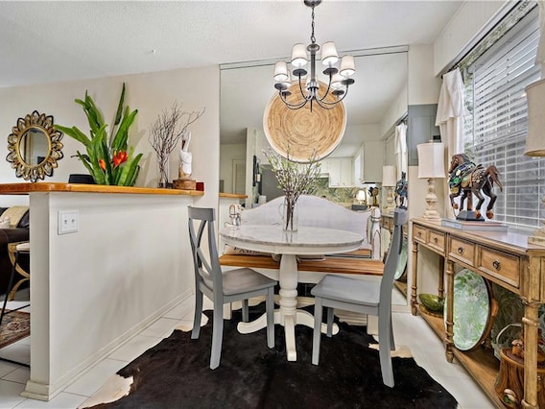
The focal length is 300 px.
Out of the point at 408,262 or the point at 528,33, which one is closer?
the point at 528,33

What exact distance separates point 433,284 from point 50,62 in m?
4.55

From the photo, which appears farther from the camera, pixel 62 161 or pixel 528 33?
pixel 62 161

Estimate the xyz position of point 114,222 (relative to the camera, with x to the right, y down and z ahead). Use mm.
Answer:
(-1060, 119, 1935)

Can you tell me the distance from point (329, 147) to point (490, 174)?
1.46m

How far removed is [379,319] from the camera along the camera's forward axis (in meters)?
1.67

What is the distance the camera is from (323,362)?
6.04 feet

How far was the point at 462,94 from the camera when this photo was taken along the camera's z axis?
7.94ft

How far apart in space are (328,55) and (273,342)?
198cm

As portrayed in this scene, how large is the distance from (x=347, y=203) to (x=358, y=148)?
1.79 feet

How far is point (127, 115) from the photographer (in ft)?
11.0

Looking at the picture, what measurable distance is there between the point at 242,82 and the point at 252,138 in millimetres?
621

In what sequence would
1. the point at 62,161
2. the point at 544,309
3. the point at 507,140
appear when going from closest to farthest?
the point at 544,309 < the point at 507,140 < the point at 62,161

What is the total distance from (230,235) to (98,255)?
83 centimetres

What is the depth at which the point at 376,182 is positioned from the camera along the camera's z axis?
9.57ft

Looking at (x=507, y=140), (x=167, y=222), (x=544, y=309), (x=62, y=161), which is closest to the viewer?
(x=544, y=309)

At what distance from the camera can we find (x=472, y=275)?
1999mm

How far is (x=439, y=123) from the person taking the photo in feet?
8.56

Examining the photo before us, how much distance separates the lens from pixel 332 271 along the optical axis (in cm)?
231

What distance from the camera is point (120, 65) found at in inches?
128

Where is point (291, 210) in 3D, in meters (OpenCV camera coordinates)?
(0.14, 0.05, 2.23)

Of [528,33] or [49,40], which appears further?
[49,40]

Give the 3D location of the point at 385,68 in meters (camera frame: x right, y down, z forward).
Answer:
(1.07, -1.30, 2.87)
